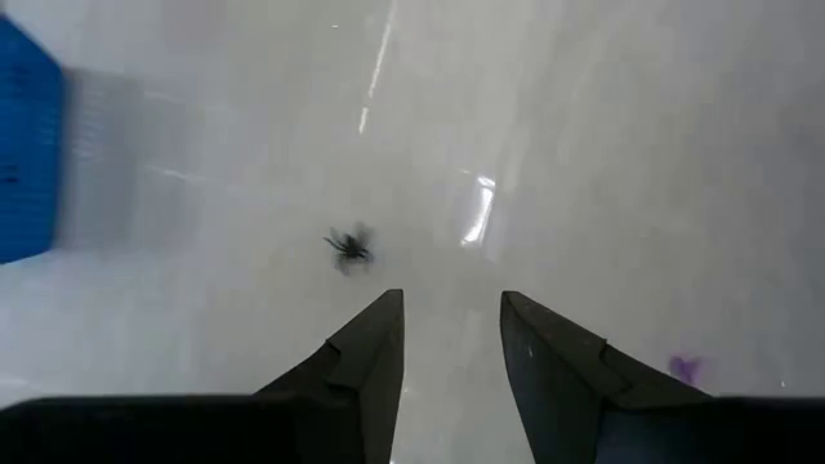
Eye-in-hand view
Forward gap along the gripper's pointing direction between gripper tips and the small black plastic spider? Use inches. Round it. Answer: About 6 inches, forward only.
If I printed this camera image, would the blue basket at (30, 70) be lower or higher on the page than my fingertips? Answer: In the camera image, the blue basket at (30, 70) appears higher than the fingertips.
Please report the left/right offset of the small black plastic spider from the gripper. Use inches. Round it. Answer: It comes to 2 inches to the left.
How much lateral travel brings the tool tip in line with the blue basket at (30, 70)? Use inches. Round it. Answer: 9 inches to the left, roughly.
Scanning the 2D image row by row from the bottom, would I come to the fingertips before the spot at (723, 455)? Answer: No.
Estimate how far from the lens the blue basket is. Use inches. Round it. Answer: Estimated at 10 inches.
